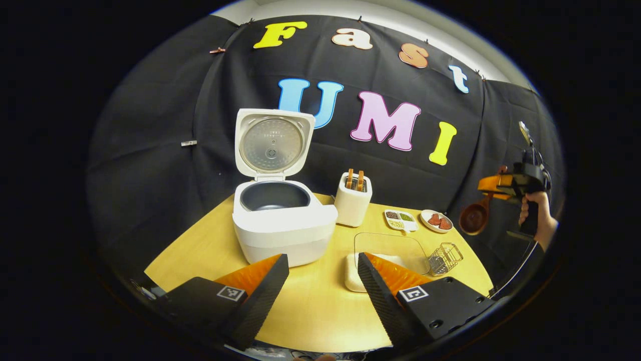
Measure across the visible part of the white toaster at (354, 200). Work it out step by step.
True size ≈ 12.0 cm
Opposite edges: (336, 196), (368, 203)
Size in pixels = √((368 − 336)² + (203 − 196)²) = 33 px
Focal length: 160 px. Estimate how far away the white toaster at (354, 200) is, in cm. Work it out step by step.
Distance = focal length × true size / size in pixels = 160 × 12.0 / 33 = 58.2 cm
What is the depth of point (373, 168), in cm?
82.7
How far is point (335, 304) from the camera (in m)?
0.273
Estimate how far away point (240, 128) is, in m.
0.390
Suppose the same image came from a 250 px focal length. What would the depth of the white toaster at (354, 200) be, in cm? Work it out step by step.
Distance = focal length × true size / size in pixels = 250 × 12.0 / 33 = 90.9 cm
